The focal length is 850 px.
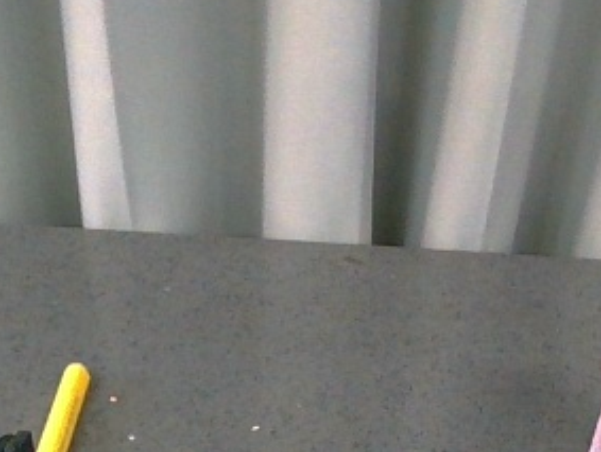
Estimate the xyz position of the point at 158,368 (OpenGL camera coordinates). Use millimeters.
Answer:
(-89, -89, -523)

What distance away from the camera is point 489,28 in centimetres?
59.0

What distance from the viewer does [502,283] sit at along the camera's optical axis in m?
0.64

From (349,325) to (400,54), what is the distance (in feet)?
0.68

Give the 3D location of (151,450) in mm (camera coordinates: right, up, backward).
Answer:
(-81, -123, -456)

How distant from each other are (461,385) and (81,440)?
23.0 centimetres

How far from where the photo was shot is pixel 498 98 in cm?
61.1

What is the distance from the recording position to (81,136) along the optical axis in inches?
25.51

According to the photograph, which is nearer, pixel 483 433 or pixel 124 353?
pixel 483 433

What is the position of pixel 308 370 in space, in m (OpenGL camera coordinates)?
(0.005, -0.091, -0.528)

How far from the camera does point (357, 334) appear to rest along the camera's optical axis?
56.5 cm

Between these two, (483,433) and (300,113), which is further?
(300,113)

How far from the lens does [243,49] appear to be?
2.097ft

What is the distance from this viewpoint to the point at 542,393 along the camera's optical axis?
515mm

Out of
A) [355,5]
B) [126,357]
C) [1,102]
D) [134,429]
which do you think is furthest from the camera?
[1,102]

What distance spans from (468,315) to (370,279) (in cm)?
8.0

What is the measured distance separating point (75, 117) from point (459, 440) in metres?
0.37

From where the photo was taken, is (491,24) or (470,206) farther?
(470,206)

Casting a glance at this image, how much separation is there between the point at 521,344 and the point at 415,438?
12.8 cm

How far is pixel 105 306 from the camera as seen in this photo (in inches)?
23.02

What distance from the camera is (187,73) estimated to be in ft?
2.07

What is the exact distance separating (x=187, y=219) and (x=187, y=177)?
38 millimetres

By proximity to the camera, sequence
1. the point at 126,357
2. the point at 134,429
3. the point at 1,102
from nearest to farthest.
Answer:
the point at 134,429, the point at 126,357, the point at 1,102
